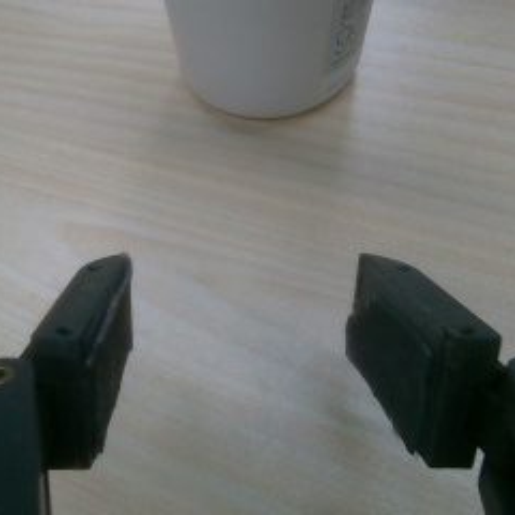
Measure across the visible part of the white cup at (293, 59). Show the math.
Real size ≈ 6.4 cm
Edges: (179, 59), (357, 59)
Apparent size = 357 − 179 = 178 px
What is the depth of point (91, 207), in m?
0.170
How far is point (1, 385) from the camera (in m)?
0.064
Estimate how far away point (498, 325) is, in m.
0.132
